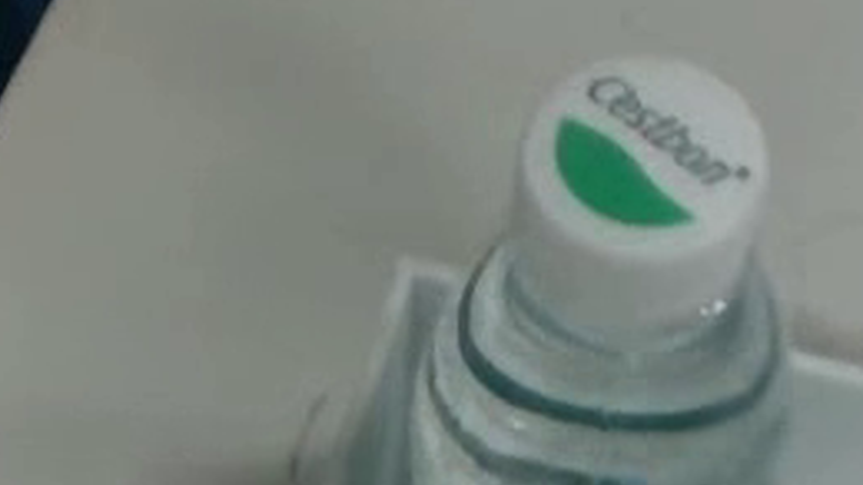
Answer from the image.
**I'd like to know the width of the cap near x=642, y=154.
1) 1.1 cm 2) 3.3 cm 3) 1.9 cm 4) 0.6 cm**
2)

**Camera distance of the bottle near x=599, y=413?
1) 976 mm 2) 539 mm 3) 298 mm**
3)

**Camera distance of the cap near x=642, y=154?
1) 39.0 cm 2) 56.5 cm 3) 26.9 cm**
3)

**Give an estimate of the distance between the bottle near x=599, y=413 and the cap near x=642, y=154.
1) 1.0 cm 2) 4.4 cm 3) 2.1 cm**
2)

